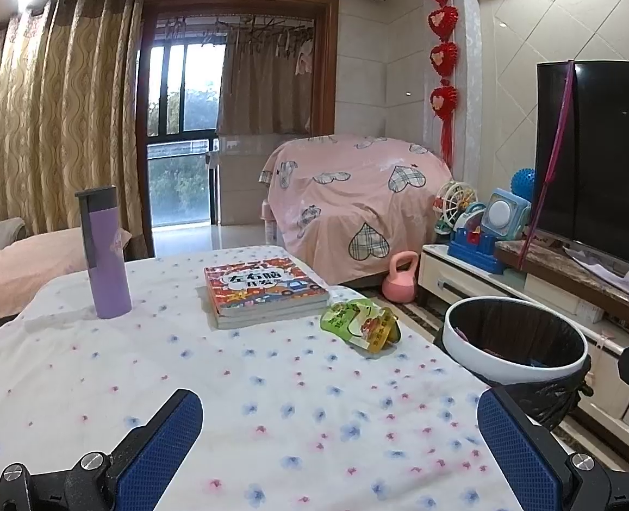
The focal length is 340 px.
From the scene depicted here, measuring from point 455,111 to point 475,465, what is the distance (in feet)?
5.91

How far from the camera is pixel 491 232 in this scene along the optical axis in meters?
1.28

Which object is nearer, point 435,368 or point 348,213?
point 435,368

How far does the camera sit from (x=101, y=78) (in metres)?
1.69

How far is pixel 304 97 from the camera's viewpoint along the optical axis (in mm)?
3340

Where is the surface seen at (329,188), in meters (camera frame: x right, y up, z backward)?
(0.076, 0.363, -1.788)

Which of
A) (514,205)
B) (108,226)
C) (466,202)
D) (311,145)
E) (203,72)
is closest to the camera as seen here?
(108,226)

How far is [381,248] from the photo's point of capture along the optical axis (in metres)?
1.62

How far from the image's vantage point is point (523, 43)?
1172 mm

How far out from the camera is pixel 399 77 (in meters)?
2.24

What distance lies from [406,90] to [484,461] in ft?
8.04

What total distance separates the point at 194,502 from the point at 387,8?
3113 millimetres

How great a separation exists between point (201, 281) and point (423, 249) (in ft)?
4.02

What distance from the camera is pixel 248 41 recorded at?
2796 mm

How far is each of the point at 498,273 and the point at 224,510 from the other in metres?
1.27

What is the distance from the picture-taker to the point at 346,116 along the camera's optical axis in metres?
2.40

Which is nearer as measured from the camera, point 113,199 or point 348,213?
point 113,199

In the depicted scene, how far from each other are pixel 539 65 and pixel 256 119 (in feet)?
9.84

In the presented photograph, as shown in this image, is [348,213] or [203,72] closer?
[348,213]

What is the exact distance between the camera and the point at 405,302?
1650 mm

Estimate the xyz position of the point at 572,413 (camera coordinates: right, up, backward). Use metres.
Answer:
(0.826, -0.483, -0.745)

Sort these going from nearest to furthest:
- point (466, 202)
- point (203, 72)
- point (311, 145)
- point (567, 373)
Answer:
point (567, 373) → point (466, 202) → point (311, 145) → point (203, 72)

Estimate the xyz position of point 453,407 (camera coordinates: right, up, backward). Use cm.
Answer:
(13.2, -14.3, -27.5)
